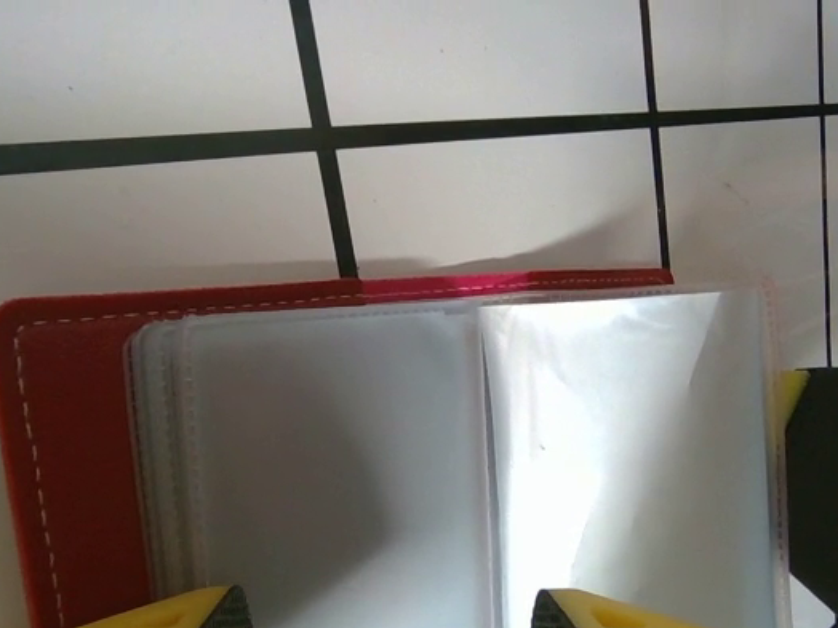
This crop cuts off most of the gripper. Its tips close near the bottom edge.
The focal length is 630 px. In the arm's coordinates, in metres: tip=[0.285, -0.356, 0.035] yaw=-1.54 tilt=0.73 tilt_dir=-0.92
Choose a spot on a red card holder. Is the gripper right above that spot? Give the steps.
Red card holder: at (56, 366)
Going straight down, the gripper lands at: (338, 587)
Gap right in the image ≈ -0.040 m
Gap up in the image ≈ 0.037 m
Image right, in the arm's axes = (cos(yaw), sin(yaw)) = (cos(-1.54), sin(-1.54)) = (0.031, -1.000)
Image up, in the arm's axes = (-sin(yaw), cos(yaw)) = (1.000, 0.031)
Move = gap right × image right + gap up × image up = -0.040 × (0.031, -1.000) + 0.037 × (1.000, 0.031) = (0.036, 0.041) m
New position = tip + move = (0.285, -0.356) + (0.036, 0.041) = (0.321, -0.315) m
Distance to move = √(0.036² + 0.041²) = 0.055 m
Lined up (within 0.02 m)? 0.055 ≥ 0.02, so no
